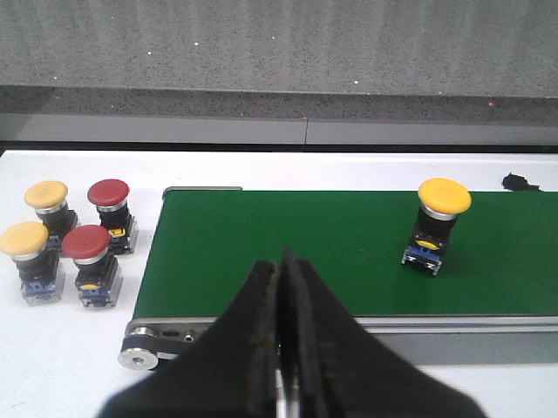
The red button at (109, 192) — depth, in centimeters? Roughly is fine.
approx. 42 centimeters
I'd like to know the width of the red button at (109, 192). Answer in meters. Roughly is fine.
approx. 0.04 meters
